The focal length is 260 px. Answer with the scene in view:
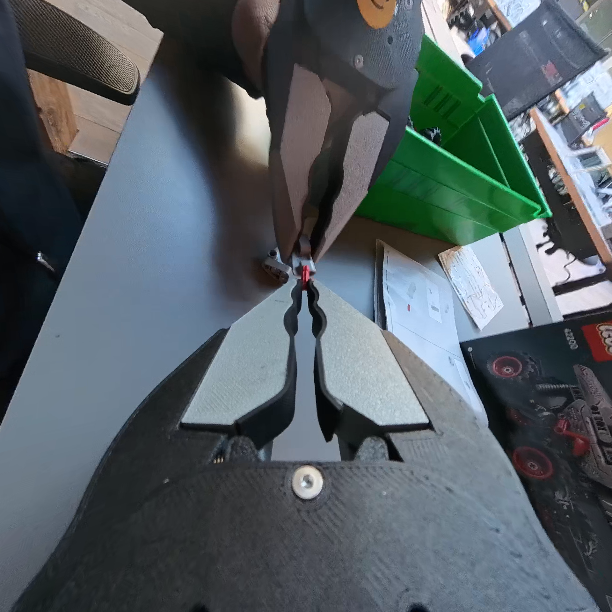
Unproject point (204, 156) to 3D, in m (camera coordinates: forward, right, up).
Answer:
(0.215, -0.085, 0.125)

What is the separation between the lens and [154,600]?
3.7cm

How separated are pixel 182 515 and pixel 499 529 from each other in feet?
0.180

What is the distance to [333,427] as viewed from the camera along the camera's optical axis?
0.073m

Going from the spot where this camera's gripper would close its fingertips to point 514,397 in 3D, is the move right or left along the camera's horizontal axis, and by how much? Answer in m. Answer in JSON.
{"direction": "right", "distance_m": 0.206}

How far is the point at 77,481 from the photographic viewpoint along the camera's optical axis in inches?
4.67

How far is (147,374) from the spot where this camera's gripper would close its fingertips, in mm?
104

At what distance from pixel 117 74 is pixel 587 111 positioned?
5.203m

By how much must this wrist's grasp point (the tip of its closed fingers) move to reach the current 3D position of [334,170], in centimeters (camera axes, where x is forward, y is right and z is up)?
(1.4, 1.9, 7.4)

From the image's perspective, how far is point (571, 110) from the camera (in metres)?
3.304

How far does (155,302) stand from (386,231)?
26.0 centimetres

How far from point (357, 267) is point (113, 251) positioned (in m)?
0.202

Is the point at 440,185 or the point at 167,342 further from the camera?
the point at 440,185

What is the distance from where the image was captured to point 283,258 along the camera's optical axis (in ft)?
0.560

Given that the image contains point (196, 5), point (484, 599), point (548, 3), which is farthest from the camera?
point (548, 3)

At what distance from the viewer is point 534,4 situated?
2063mm

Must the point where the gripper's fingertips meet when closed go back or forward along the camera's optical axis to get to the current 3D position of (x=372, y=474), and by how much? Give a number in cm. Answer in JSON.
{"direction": "back", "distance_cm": 10.2}

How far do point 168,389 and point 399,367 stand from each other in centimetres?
6.9

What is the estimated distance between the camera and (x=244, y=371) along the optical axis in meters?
0.078

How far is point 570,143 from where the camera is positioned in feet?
10.747

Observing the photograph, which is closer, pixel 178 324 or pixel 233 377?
pixel 233 377

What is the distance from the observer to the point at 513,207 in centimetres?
29.7

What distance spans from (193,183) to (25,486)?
0.198 meters

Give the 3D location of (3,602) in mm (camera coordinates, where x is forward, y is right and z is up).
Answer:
(98, -116, -113)

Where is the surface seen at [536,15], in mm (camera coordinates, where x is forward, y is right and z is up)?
(1108, 994, 1252)

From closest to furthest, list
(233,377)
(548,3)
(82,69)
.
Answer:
1. (233,377)
2. (82,69)
3. (548,3)

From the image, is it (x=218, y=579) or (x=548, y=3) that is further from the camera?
(x=548, y=3)
